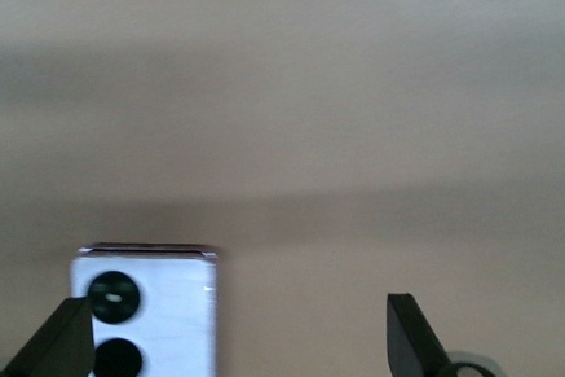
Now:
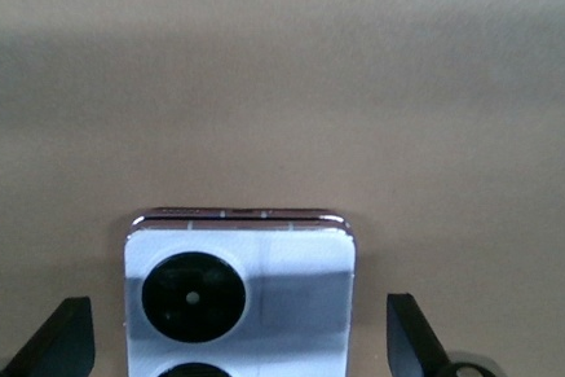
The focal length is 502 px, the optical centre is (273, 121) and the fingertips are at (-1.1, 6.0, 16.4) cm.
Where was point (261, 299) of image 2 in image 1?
[157, 301]
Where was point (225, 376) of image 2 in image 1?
[135, 347]
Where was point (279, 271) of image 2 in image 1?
[168, 283]
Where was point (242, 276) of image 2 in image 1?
[145, 286]
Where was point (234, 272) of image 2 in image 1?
[140, 283]
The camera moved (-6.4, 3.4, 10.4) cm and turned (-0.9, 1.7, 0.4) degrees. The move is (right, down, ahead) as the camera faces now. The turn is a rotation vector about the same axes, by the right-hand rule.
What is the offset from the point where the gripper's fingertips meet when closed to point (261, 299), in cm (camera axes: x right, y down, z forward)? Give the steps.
Same point in image 1: (157, 301)
Lens distortion: small
With the camera's turn undone = (157, 301) rotated by (0.9, -1.7, -0.4) degrees = (143, 294)
Parallax in x = 143 - 261 = -118 px
Pixels from centre = 143 - 273 = -130 px
Depth = (focal length * move right - pixels from centre * move ahead) / parallax = (502 * (-6.4) - (-130) * 10.4) / (-118) = (-3212.8 - (-1352)) / (-118) = -1860.8 / (-118) = 15.8 cm
Right of the camera = (x - centre x) * depth / focal length = (261 - 273) * 15.8 / 502 = -0.4 cm
Down from the camera = (y - centre y) * depth / focal length = (299 - 121) * 15.8 / 502 = 5.6 cm
Offset = (right, down, depth) - fingertips = (-0.4, 5.6, 15.8) - (-1.1, 6.0, 16.4) = (0.7, -0.4, -0.6) cm
Between the fingers? yes
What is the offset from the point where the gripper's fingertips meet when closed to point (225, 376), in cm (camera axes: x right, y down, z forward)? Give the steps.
Same point in image 1: (135, 347)
Lens distortion: small
With the camera's turn undone = (135, 347) rotated by (0.9, -1.7, -0.4) degrees = (121, 340)
Parallax in x = 121 - 225 = -104 px
Pixels from centre = 121 - 273 = -152 px
Depth = (focal length * move right - pixels from centre * move ahead) / parallax = (502 * (-6.4) - (-152) * 10.4) / (-104) = (-3212.8 - (-1580.8)) / (-104) = -1632 / (-104) = 15.7 cm
Right of the camera = (x - centre x) * depth / focal length = (225 - 273) * 15.7 / 502 = -1.5 cm
Down from the camera = (y - centre y) * depth / focal length = (376 - 121) * 15.7 / 502 = 8.0 cm
Offset = (right, down, depth) - fingertips = (-1.5, 8.0, 15.7) - (-1.1, 6.0, 16.4) = (-0.4, 2.0, -0.7) cm
Between the fingers? no
